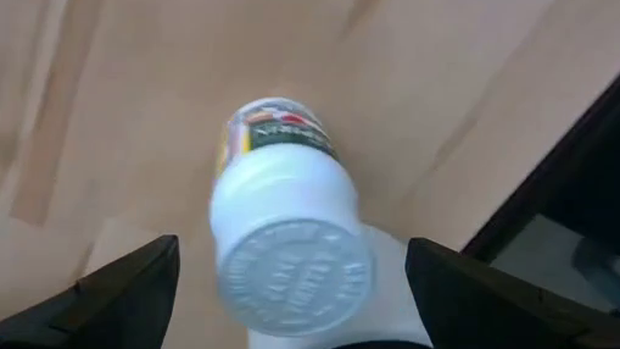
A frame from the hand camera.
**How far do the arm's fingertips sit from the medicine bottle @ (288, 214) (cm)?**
1.5

